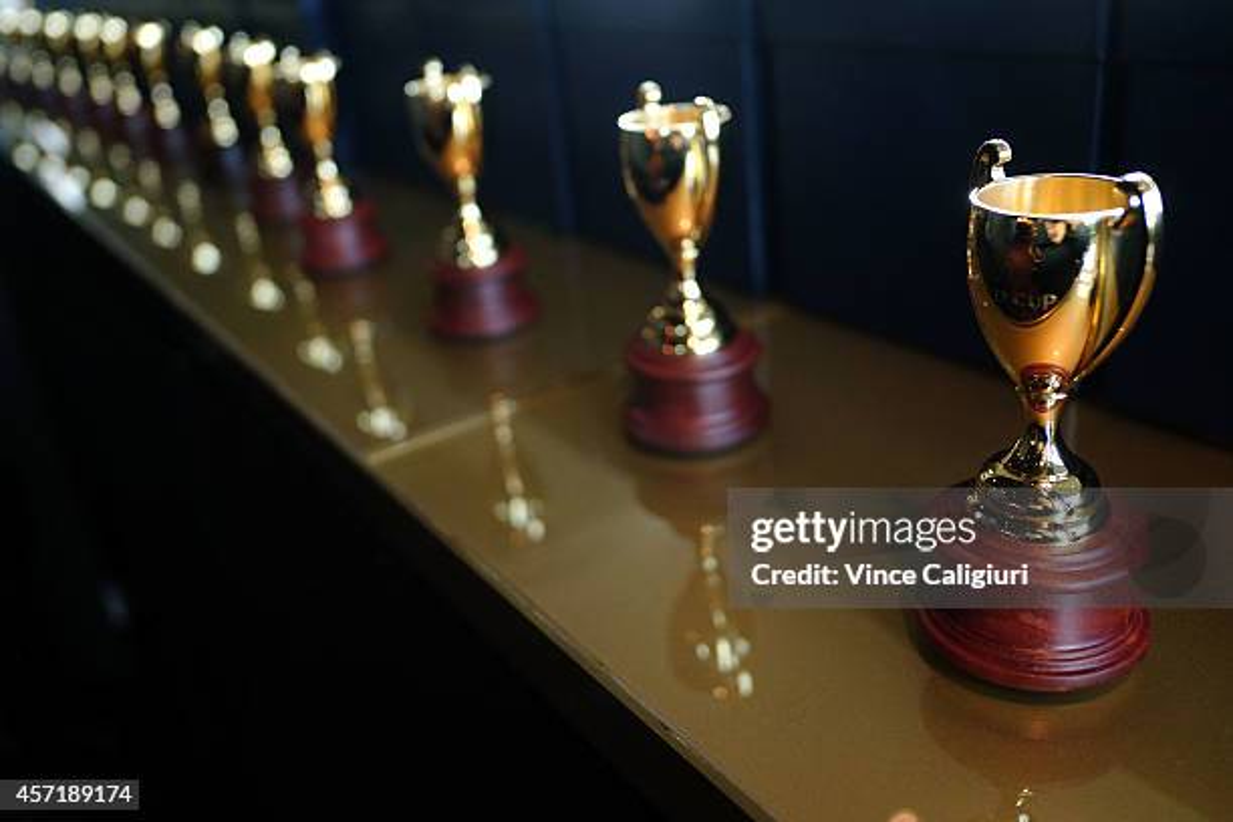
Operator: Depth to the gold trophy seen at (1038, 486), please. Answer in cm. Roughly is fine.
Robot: 51 centimeters.
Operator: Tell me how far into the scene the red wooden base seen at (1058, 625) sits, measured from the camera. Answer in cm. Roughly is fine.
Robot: 50 centimeters.
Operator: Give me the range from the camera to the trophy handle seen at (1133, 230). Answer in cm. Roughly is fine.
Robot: 48 centimeters.
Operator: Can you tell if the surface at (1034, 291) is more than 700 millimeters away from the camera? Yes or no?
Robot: No.
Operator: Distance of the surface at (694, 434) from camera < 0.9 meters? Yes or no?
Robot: Yes.
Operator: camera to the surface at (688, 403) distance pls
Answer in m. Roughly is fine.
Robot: 0.65 meters.
